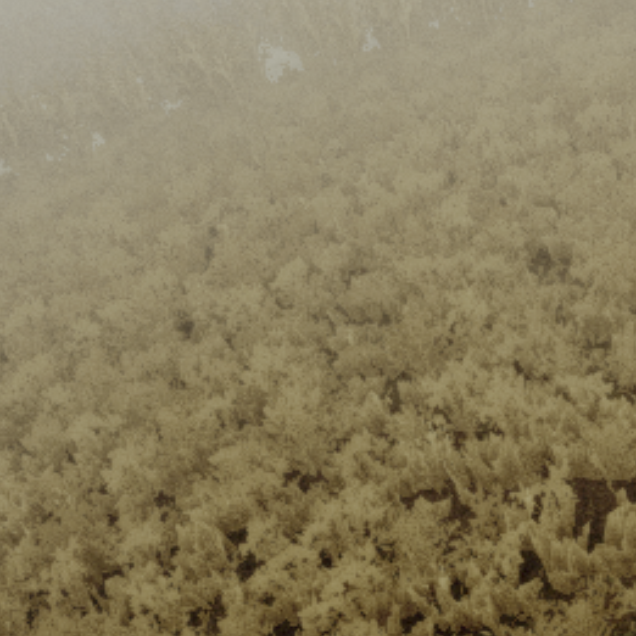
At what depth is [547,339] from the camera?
6693 mm

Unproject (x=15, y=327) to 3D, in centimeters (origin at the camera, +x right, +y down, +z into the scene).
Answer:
(-410, 13, 1130)

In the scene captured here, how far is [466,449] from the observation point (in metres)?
6.40

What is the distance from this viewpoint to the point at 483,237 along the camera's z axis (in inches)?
325

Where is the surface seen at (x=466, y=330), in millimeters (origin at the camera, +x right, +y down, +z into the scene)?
(1454, 116, 7372)

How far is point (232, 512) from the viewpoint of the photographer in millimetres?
6552

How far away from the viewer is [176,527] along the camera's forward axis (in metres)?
6.34

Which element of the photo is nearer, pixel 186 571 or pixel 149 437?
pixel 186 571

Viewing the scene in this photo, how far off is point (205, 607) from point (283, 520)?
853 millimetres

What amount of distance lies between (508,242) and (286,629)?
464 centimetres

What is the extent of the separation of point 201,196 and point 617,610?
9683 mm

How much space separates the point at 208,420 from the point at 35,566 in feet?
6.03

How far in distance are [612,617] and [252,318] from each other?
17.6ft

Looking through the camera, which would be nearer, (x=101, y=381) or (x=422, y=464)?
(x=422, y=464)

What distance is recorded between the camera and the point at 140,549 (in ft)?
21.2

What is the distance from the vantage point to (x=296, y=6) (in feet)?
59.0

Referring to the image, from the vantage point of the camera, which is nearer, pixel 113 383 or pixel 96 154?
pixel 113 383

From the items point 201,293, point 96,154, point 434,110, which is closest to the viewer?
point 201,293

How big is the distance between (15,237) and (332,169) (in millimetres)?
5613

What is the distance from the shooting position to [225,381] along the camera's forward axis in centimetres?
762

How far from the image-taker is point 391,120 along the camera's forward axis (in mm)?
12241

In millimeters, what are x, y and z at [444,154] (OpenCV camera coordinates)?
(1859, -2343, 11037)

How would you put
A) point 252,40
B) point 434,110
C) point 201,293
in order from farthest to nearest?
1. point 252,40
2. point 434,110
3. point 201,293
